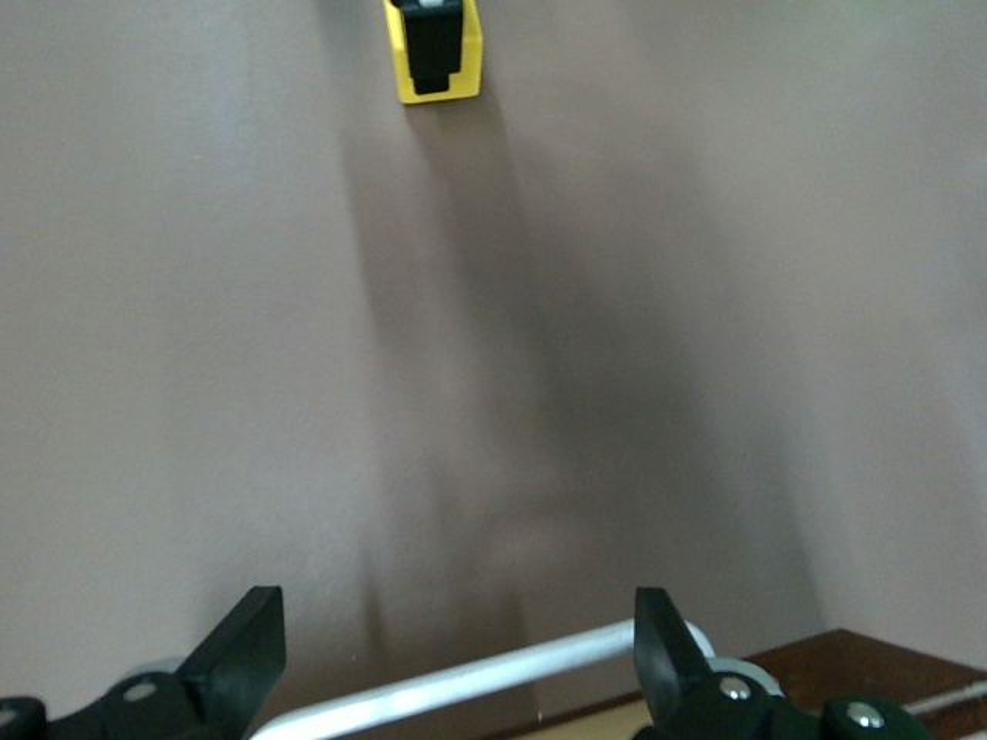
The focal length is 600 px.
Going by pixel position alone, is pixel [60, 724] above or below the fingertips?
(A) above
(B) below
B

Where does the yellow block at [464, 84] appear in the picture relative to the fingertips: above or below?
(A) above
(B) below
A

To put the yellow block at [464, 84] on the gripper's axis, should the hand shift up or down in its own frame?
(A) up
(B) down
A

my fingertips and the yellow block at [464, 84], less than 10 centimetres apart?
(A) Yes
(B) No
B

